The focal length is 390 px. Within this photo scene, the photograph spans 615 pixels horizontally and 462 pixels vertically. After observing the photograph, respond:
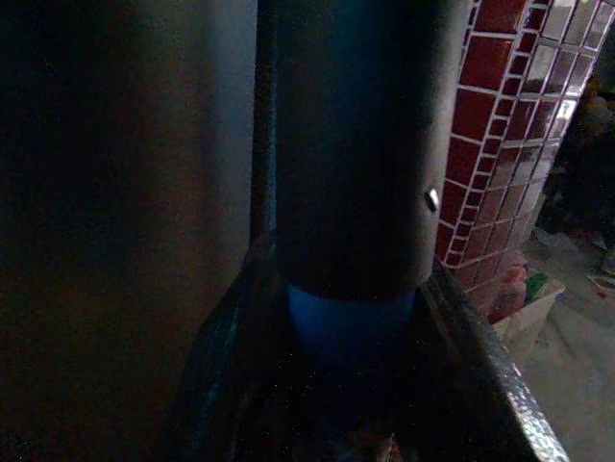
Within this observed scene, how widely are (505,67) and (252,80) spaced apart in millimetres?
336

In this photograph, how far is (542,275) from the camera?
38.86 inches

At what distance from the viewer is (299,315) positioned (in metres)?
0.064

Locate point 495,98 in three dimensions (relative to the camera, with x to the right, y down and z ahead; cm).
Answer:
(16.9, -11.7, 35.3)

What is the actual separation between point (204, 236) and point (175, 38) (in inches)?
11.08

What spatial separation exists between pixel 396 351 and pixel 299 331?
1.7 centimetres

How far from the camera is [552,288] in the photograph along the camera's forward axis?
0.952 m

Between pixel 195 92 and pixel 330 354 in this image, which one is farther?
pixel 195 92

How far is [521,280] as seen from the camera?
0.801m

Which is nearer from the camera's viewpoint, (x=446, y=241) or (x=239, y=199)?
(x=446, y=241)

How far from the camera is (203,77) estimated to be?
1.672ft

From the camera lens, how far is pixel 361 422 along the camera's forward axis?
0.229 ft

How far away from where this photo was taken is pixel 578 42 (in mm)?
359

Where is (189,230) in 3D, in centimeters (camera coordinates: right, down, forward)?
(-18.1, 0.4, 59.4)

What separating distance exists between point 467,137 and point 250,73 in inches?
12.45

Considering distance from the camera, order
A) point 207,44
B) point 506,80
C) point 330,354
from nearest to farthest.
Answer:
1. point 330,354
2. point 506,80
3. point 207,44

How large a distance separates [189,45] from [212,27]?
3.8cm

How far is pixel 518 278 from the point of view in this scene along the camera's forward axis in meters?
0.793

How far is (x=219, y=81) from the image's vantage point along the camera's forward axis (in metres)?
0.525

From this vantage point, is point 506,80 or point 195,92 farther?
point 195,92

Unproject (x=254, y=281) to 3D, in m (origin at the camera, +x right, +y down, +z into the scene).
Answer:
(-0.009, 0.009, 0.068)

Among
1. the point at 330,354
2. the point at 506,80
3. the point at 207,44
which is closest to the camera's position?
the point at 330,354
